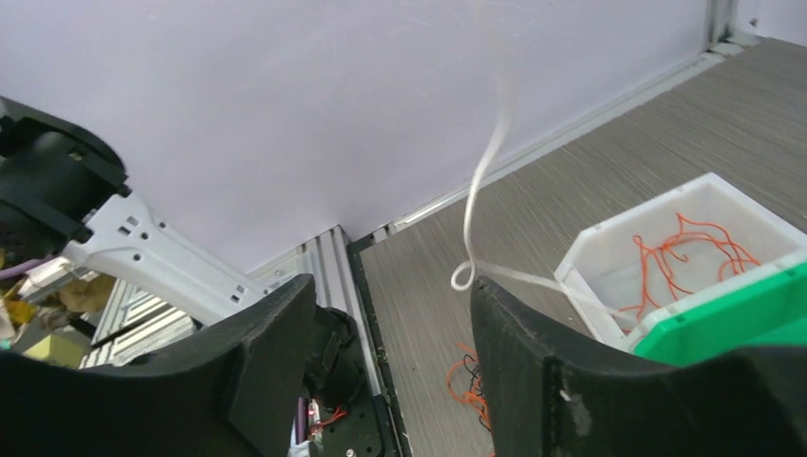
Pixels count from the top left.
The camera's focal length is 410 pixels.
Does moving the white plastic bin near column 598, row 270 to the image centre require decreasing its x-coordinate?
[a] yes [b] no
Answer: a
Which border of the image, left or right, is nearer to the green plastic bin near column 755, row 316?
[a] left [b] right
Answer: b
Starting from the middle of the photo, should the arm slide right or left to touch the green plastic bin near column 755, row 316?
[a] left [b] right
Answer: b
